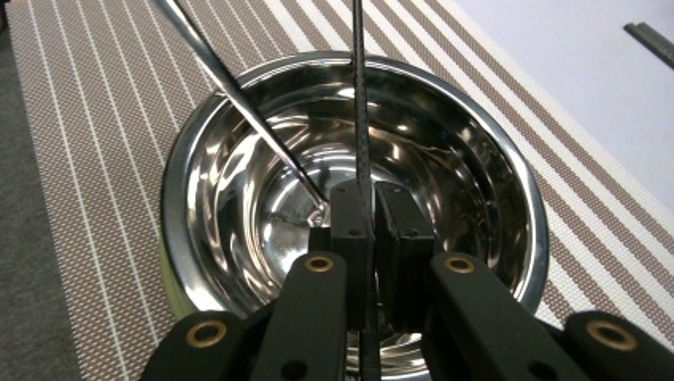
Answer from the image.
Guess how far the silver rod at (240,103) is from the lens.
~13.5 cm.

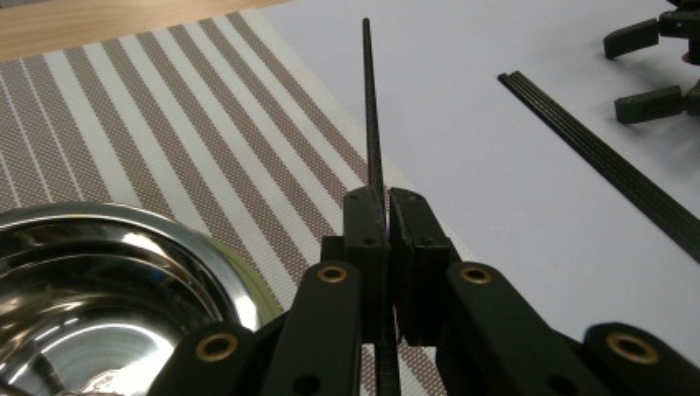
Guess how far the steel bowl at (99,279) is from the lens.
~14.4 cm.

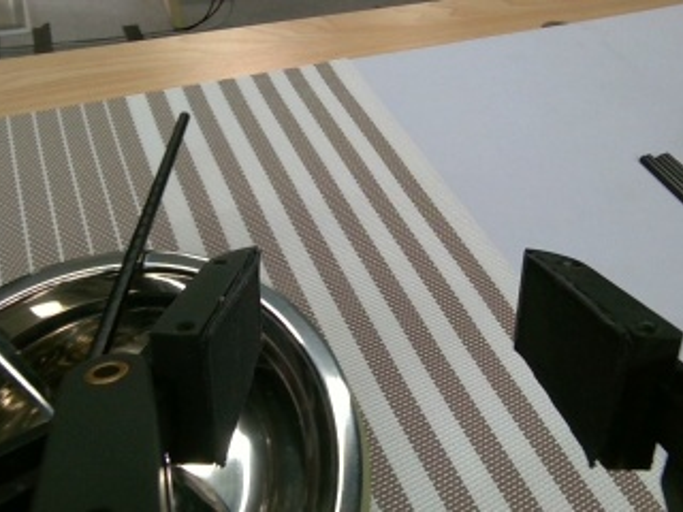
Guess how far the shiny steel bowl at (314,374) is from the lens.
~14.4 cm.

